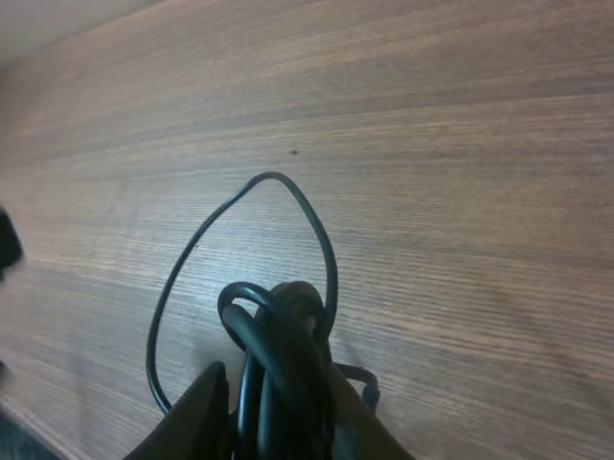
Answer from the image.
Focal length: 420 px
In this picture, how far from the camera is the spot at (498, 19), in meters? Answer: 0.283 m from the camera.
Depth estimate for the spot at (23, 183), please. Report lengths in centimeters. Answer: 50.7 cm.
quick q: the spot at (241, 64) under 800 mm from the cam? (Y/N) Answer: Y
